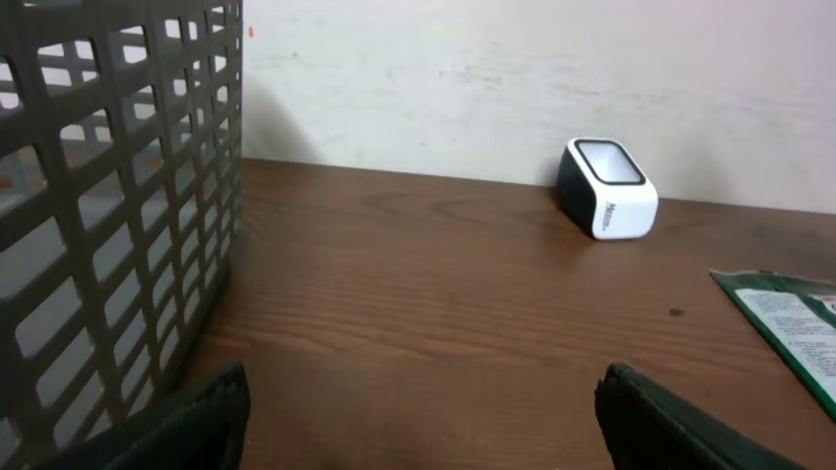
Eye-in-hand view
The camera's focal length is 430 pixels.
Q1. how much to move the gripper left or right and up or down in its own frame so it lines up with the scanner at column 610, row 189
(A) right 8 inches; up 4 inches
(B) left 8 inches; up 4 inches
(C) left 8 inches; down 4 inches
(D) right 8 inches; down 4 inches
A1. (D)

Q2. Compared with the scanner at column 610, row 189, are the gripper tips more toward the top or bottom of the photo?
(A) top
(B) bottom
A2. (B)

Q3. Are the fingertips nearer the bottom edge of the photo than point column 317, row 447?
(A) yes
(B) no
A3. (B)

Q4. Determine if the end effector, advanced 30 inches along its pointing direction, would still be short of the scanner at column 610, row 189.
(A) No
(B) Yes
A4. (A)

